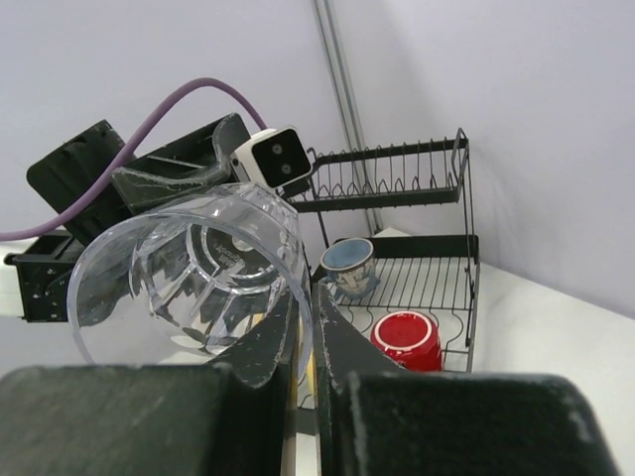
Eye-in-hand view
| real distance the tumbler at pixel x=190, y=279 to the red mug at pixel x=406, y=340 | 35 centimetres |
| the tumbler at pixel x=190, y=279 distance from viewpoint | 18 centimetres |
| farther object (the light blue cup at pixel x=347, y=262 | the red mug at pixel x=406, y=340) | the light blue cup |
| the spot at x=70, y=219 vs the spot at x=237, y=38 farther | the spot at x=237, y=38 |
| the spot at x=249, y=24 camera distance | 70 centimetres |
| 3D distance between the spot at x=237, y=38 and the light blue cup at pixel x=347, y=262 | 45 centimetres |
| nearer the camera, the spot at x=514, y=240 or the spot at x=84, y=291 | the spot at x=84, y=291 |
